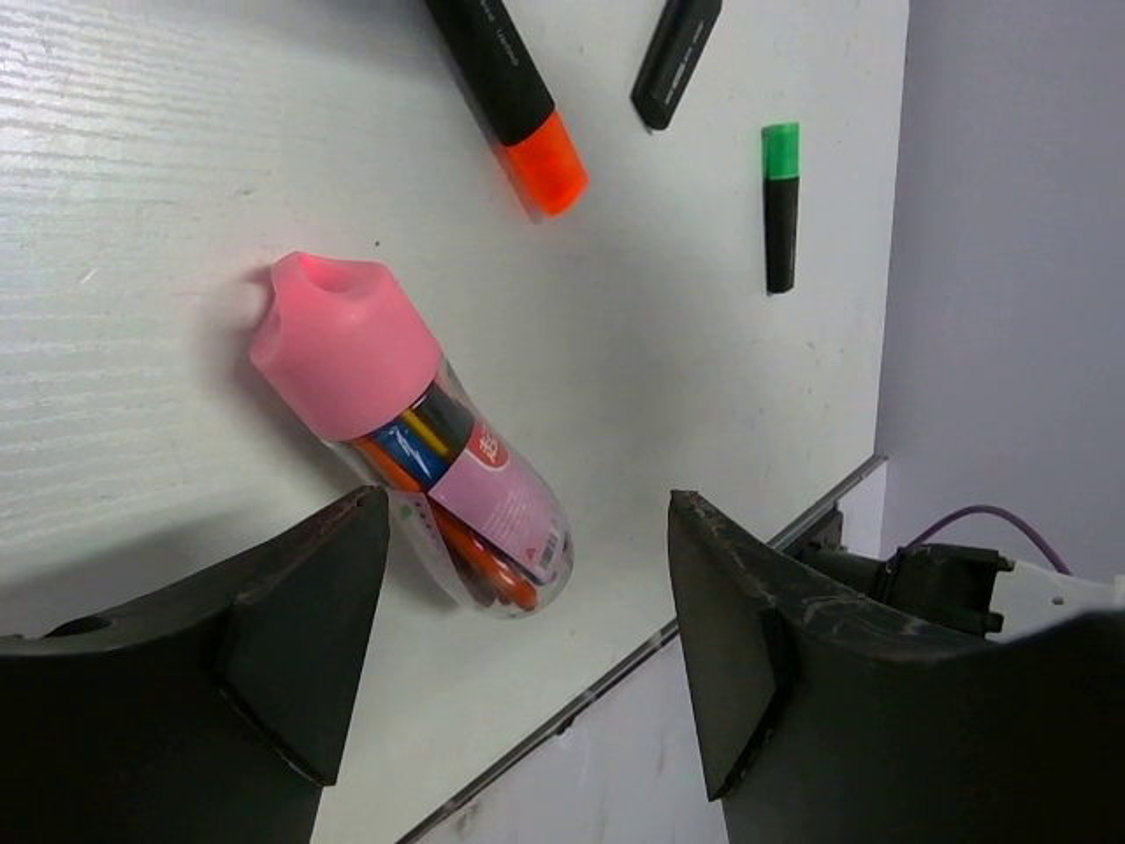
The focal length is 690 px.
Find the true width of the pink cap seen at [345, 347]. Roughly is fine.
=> Close to 47mm.
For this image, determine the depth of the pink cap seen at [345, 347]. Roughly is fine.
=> The pink cap seen at [345, 347] sits about 165mm away.
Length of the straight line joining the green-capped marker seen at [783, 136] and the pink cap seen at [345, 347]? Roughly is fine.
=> About 358mm apart.
